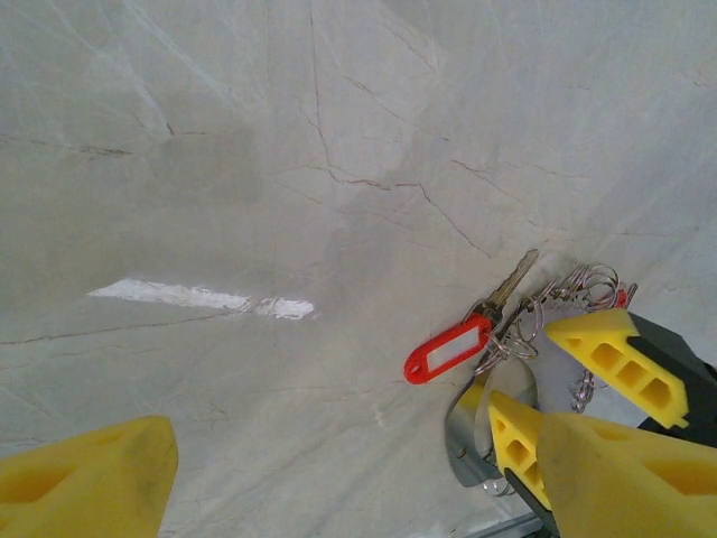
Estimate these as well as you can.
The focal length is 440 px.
### Let me know the depth of the spot at <660, 81>. Roughly is fine. Answer in a sentence.
Its depth is about 199 millimetres.

### How much distance separates the camera from the spot at <616, 211>? Roughly is fine. Tell me briefly.
232 millimetres, roughly.

### depth from camera for the spot at <304, 237>
Roughly is fine. Tell me briefly.
Maybe 138 millimetres.

